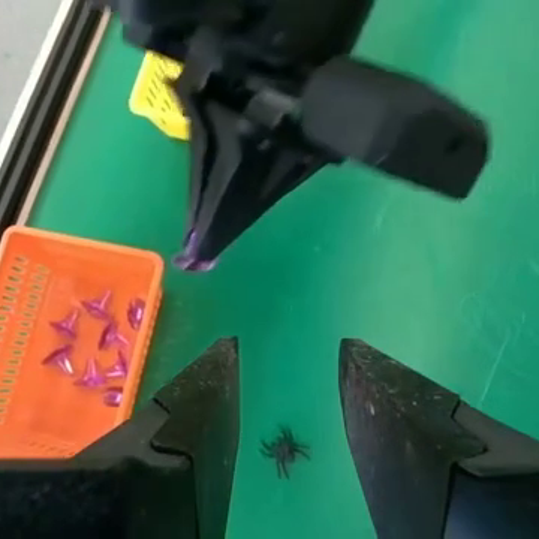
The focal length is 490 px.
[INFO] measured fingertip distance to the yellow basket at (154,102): 31 centimetres
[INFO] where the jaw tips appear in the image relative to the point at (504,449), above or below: Above
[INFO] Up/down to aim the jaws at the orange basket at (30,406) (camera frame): Down
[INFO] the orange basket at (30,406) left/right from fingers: 17 centimetres left
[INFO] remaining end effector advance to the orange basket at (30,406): 20 centimetres
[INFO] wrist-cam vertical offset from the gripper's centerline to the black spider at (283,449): 17 centimetres down
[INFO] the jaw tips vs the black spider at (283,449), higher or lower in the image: Higher
